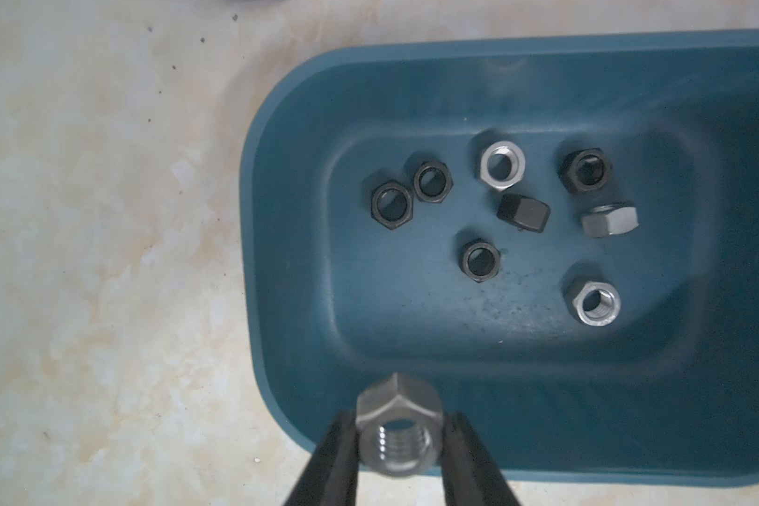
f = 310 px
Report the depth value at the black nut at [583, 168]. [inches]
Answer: Approximately 6.6 inches
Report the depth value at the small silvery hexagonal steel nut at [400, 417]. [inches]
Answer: Approximately 3.4 inches
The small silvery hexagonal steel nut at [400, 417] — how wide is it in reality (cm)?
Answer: Approximately 2.3 centimeters
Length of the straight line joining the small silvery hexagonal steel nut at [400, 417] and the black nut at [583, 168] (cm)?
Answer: Approximately 15.4 centimeters
